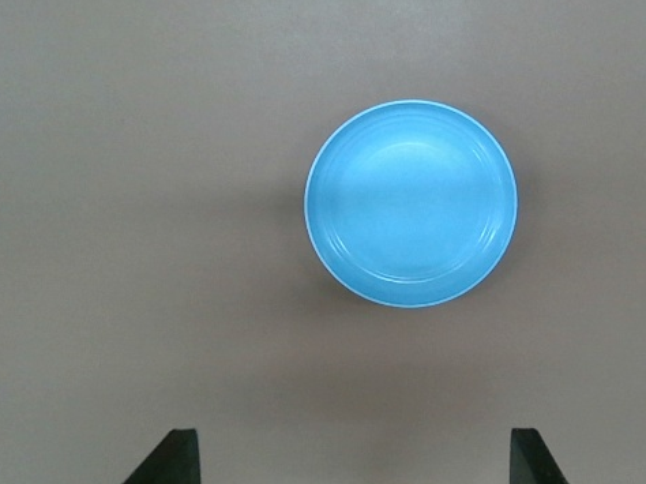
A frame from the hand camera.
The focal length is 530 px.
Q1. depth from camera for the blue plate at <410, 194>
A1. 50.9 cm

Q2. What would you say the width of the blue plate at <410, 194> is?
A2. 19.7 cm

